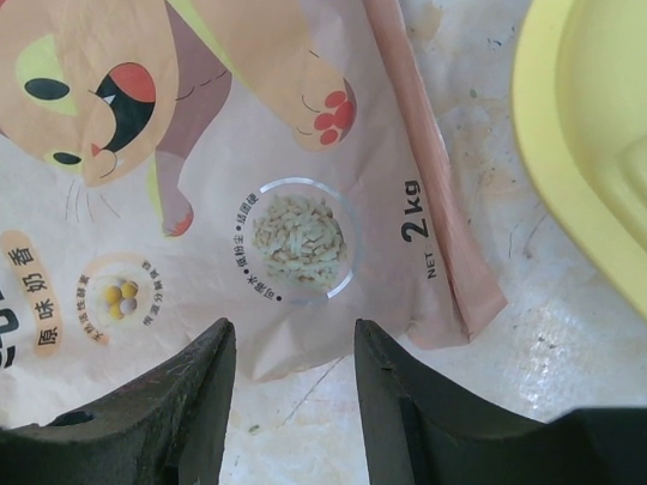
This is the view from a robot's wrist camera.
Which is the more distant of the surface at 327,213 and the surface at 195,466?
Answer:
The surface at 327,213
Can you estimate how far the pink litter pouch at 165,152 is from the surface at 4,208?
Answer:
0.063 m
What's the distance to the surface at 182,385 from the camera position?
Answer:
0.088 m
